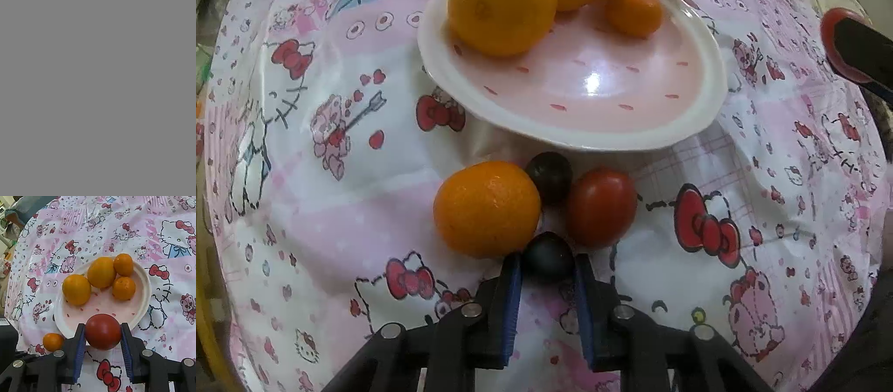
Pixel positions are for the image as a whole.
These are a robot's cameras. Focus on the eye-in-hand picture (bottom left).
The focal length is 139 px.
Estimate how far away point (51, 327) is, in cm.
28.1
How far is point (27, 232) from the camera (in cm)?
45.8
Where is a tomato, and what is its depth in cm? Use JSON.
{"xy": [103, 331], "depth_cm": 10.6}
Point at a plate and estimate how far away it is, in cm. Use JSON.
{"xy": [142, 286], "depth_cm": 24.5}
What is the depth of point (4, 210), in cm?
189.7
